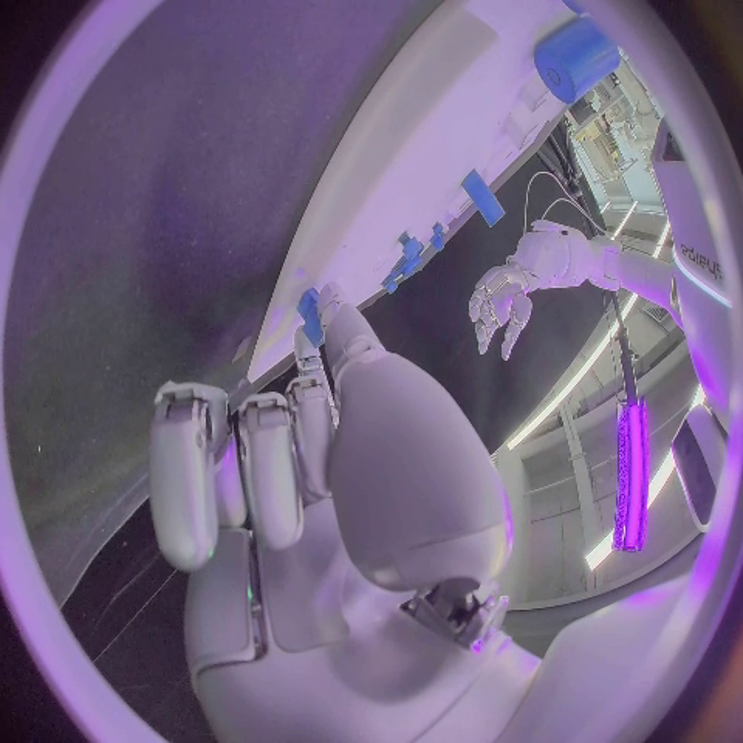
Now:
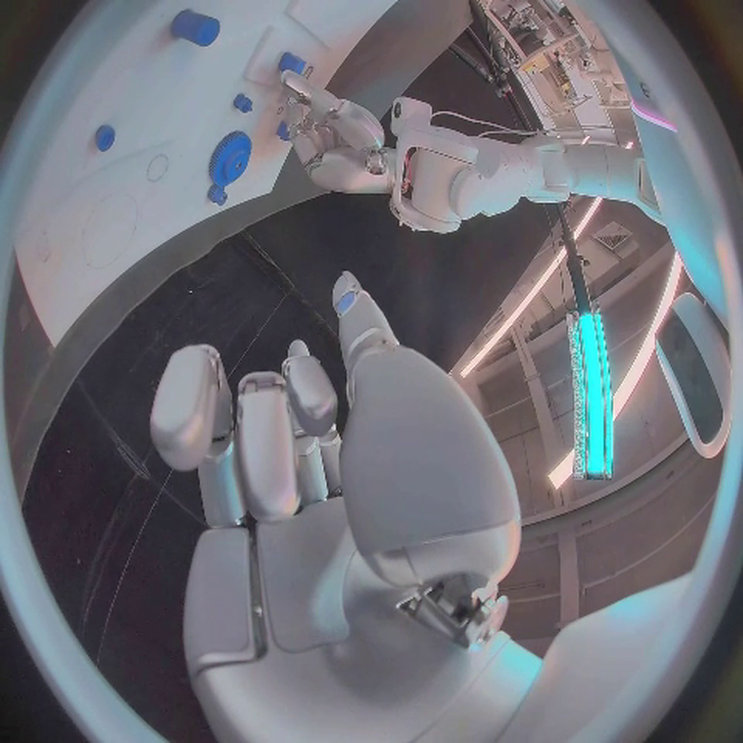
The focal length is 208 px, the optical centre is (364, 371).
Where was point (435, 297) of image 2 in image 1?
[497, 373]
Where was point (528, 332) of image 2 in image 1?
[576, 408]
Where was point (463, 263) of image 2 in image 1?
[525, 344]
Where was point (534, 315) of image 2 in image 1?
[583, 391]
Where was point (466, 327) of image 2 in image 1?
[522, 404]
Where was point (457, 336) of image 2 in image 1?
[512, 412]
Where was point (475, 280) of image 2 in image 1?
[534, 360]
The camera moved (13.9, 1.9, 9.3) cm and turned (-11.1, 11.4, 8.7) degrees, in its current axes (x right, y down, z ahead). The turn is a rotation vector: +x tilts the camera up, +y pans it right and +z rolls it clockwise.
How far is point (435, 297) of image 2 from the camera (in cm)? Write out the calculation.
Same point in image 1: (497, 373)
Lens distortion: too large to triangulate
Depth by eye ≈ 114.1 cm
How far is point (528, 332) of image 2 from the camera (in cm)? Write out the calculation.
Same point in image 1: (576, 408)
Lens distortion: too large to triangulate
Depth by eye ≈ 258.6 cm
